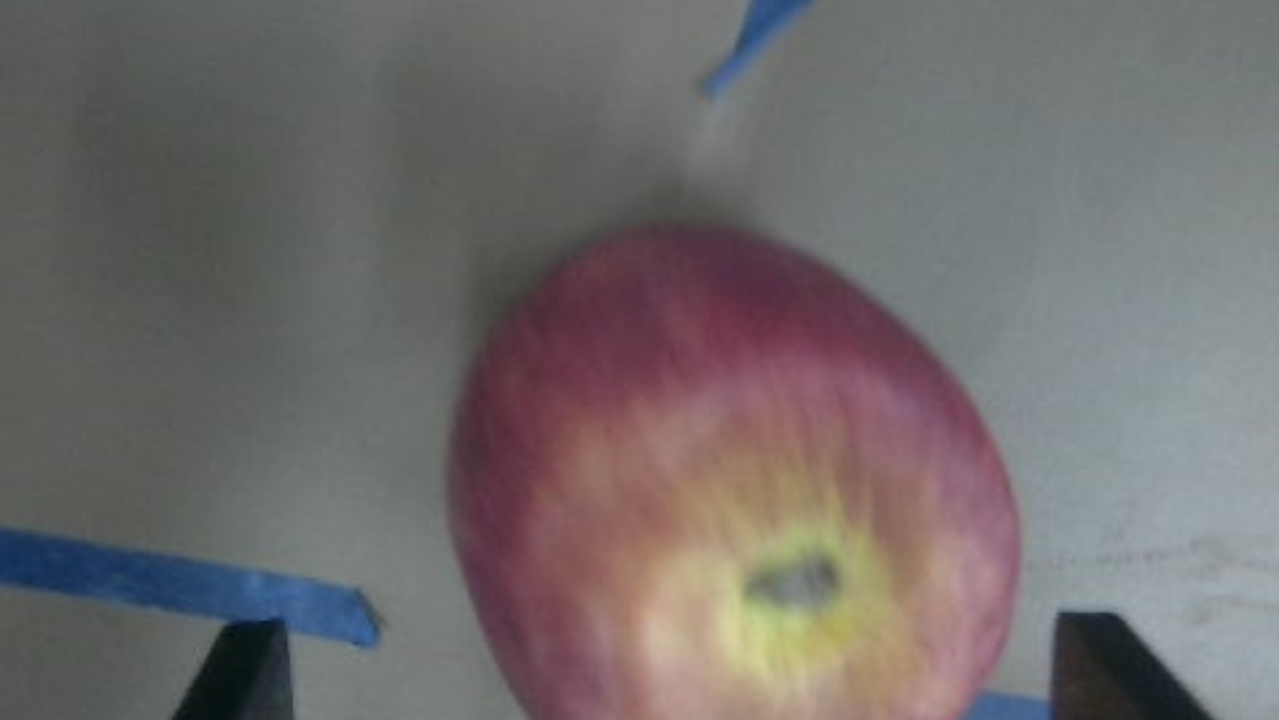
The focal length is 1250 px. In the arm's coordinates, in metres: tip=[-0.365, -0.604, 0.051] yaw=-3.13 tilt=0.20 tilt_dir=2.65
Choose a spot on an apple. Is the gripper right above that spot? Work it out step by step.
Apple: at (729, 498)
Where the gripper would land: (662, 642)
Gap right in the image ≈ 0.009 m
Gap up in the image ≈ 0.018 m
Image right, in the arm's axes = (cos(yaw), sin(yaw)) = (cos(-3.13), sin(-3.13)) = (-1.000, -0.012)
Image up, in the arm's axes = (-sin(yaw), cos(yaw)) = (0.012, -1.000)
Move = gap right × image right + gap up × image up = 0.009 × (-1.000, -0.012) + 0.018 × (0.012, -1.000) = (-0.009, -0.018) m
Goal = tip + move = (-0.365, -0.604) + (-0.009, -0.018) = (-0.374, -0.622) m
Distance to move = √((-0.009)² + (-0.018)²) = 0.02012 m
Lined up (within 0.02 m)? 0.02012 ≥ 0.02, so no
